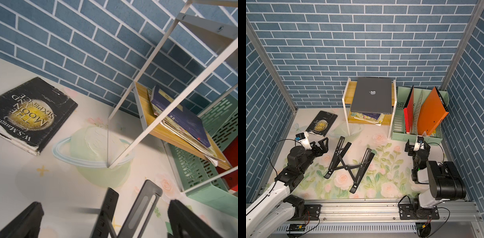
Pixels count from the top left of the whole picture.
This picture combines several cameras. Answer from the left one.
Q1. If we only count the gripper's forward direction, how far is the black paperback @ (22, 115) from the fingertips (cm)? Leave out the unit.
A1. 23.3

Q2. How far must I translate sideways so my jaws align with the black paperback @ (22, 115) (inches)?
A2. left 7.7

